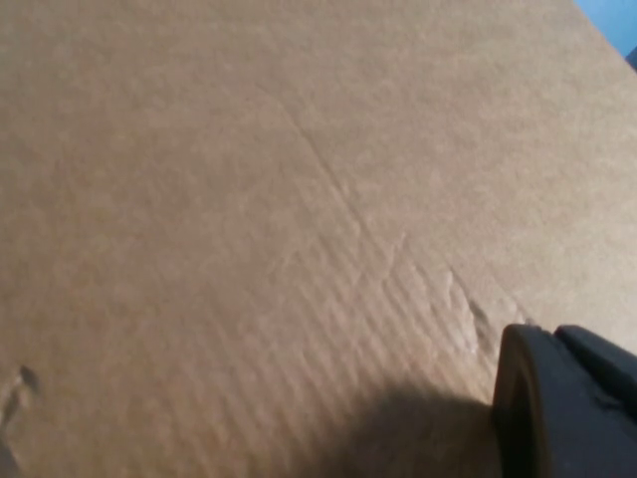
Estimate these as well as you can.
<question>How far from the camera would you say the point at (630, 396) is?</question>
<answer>approximately 8.9 cm</answer>
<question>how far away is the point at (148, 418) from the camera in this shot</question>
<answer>approximately 10.3 cm</answer>
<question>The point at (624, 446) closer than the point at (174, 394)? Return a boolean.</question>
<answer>true</answer>
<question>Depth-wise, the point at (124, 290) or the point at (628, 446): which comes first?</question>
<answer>the point at (628, 446)</answer>
